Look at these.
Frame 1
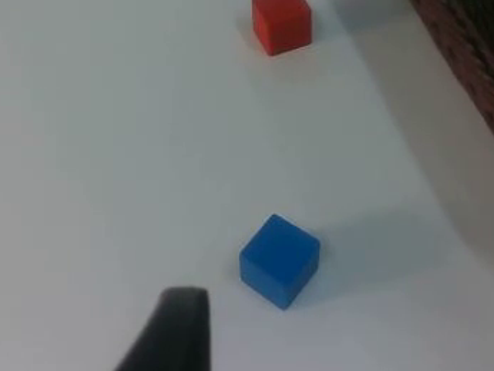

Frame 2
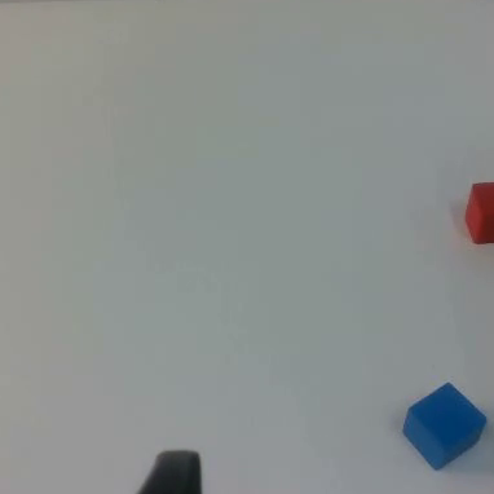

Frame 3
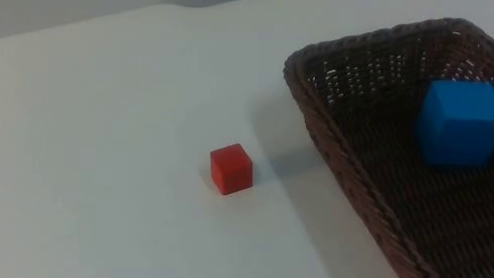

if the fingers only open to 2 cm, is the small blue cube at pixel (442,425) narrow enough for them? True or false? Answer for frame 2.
false
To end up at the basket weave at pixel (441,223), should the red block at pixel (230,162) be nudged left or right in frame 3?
right
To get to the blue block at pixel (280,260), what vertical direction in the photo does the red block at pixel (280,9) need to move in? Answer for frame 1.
down
